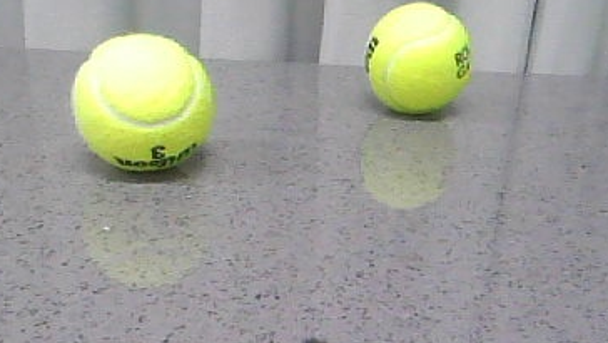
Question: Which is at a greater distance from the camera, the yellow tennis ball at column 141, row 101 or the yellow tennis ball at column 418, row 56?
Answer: yellow tennis ball at column 418, row 56

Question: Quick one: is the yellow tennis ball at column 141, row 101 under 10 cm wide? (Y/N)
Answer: Y

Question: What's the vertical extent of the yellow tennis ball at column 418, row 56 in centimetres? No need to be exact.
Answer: 6

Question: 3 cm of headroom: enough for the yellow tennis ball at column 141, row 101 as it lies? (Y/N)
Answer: N

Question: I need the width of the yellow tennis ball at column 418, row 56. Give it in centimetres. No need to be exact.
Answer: 6

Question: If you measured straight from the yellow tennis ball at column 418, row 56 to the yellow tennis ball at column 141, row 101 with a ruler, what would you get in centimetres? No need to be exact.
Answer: 19

